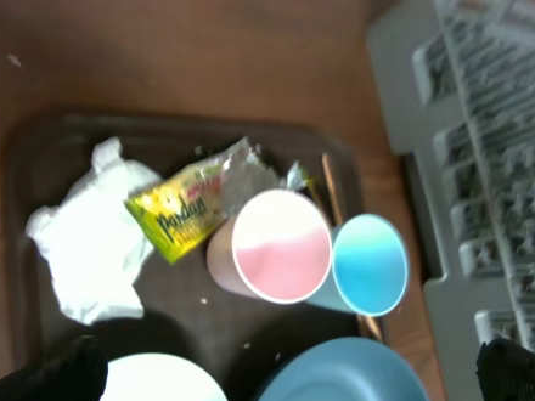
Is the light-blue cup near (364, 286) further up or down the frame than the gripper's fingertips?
up
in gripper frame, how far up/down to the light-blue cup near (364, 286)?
down by 12.2 centimeters
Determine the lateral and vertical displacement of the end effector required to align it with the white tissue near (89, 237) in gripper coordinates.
left by 13.9 centimeters, down by 5.6 centimeters
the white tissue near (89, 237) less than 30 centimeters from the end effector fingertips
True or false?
true
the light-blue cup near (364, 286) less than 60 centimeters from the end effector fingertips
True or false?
true
